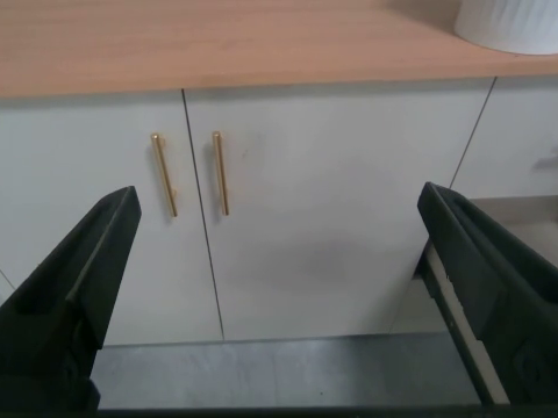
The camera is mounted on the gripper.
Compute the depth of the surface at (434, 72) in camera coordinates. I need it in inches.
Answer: 19 in.
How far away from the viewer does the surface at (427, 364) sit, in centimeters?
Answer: 100 cm.
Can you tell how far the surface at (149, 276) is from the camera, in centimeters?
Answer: 71 cm.
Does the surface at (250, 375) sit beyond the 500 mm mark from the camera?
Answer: Yes.
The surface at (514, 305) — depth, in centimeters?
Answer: 9 cm.
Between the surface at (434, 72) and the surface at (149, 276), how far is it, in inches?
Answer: 23 in.
